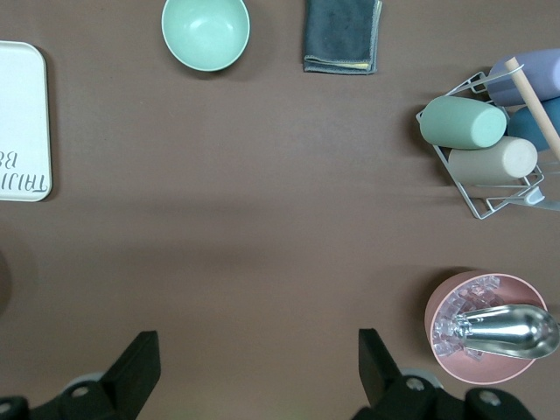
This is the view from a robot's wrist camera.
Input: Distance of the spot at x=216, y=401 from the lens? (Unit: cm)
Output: Approximately 66.6 cm.
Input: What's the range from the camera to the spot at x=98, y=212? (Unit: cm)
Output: Approximately 60.8 cm.
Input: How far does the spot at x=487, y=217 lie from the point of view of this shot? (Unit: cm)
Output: Approximately 61.8 cm.
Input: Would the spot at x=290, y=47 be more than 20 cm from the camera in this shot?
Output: Yep.
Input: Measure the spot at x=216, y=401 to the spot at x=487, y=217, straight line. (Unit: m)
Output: Approximately 0.627 m.
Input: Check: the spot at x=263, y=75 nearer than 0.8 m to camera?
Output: Yep.
